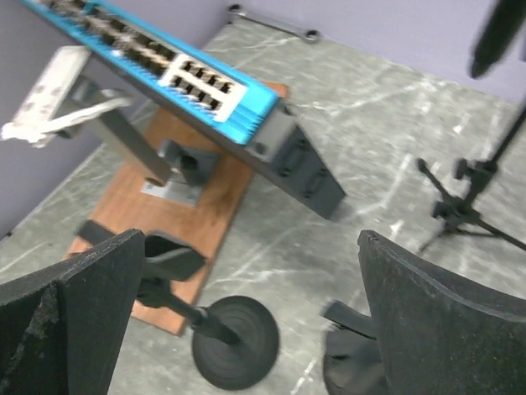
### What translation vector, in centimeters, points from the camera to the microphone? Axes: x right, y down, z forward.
[21.2, -14.3, 30.6]

